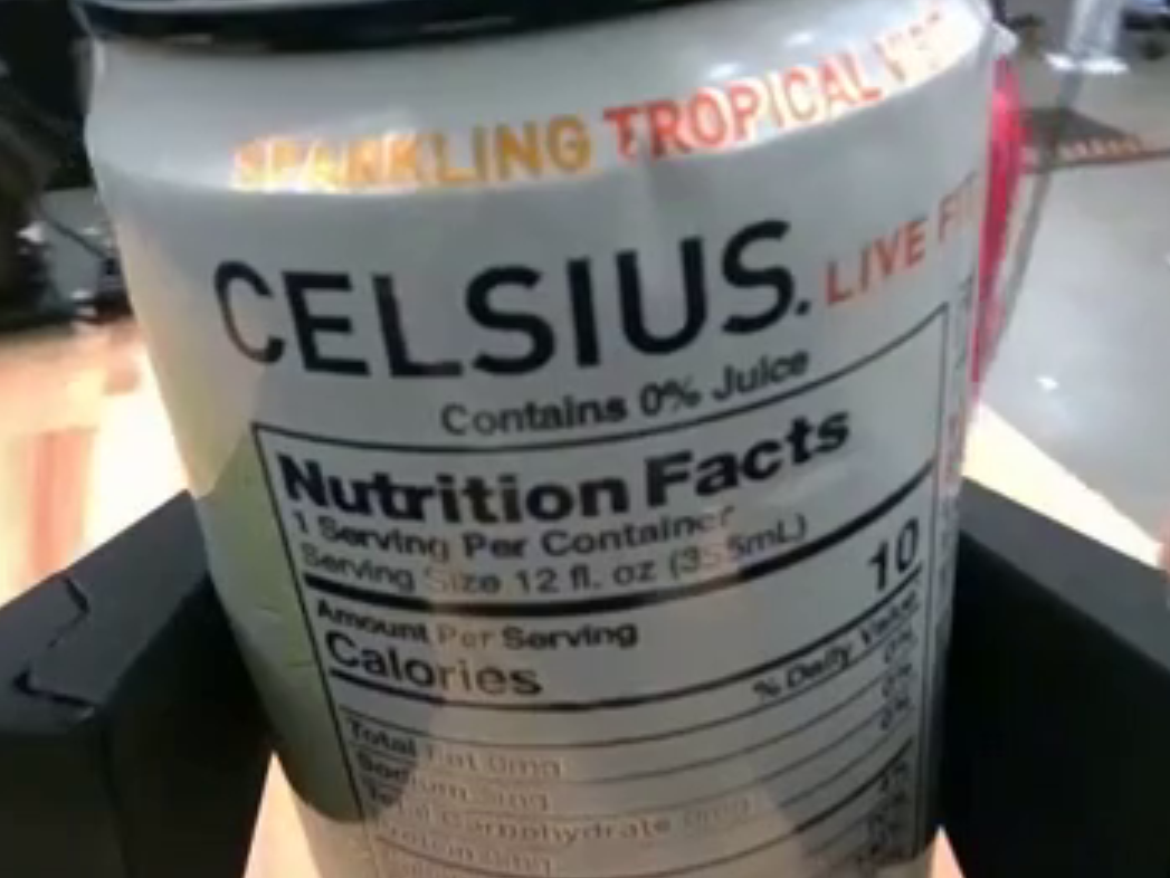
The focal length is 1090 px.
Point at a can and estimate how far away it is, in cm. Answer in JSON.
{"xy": [538, 125], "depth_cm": 5.3}
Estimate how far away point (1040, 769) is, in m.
0.074
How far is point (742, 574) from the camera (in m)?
0.064
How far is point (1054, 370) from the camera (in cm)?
219.4
